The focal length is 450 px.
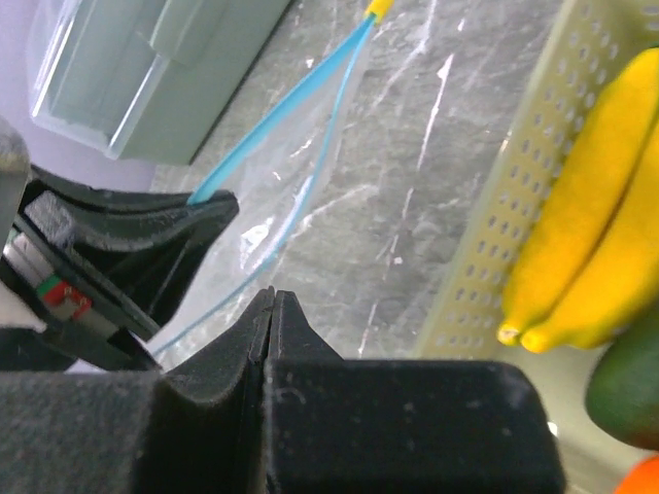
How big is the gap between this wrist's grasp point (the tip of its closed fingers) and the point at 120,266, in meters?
0.069

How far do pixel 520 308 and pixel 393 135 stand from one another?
0.207 m

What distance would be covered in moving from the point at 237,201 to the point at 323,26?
0.335 metres

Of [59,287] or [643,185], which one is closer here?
[59,287]

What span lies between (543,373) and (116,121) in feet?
1.751

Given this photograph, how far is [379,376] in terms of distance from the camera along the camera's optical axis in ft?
0.111

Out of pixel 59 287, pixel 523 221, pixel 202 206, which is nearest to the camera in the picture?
pixel 59 287

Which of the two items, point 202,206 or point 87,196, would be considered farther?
point 202,206

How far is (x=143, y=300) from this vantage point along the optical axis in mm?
200

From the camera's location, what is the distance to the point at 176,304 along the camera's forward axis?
224 millimetres

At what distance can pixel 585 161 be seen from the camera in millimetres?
259

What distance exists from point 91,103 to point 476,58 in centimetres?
43.5

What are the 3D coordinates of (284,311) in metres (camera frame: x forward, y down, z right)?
(0.117, 0.017, -0.012)

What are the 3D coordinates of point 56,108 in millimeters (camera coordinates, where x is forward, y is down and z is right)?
(505, -165, -327)

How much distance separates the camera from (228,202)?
0.233 metres

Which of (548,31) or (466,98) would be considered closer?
(548,31)

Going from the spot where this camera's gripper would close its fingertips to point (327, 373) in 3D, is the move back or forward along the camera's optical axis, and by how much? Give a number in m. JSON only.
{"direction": "back", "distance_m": 0.114}

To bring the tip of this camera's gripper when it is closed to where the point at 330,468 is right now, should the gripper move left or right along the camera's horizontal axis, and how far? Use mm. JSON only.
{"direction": "right", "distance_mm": 17}

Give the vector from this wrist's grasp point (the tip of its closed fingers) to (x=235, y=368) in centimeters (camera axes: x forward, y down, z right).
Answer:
(-7.0, 0.4, 0.0)

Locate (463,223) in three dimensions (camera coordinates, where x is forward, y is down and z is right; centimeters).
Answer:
(34.6, -1.7, 10.1)

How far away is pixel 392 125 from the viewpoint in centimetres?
40.6

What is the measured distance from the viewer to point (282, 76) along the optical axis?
1.723 feet

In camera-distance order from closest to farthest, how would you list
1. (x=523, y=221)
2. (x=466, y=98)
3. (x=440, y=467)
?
(x=440, y=467) < (x=523, y=221) < (x=466, y=98)

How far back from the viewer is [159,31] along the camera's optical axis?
1.521 feet

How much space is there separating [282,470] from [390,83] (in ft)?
1.387

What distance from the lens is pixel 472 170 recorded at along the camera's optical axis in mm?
348

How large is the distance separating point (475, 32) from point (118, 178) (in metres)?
0.599
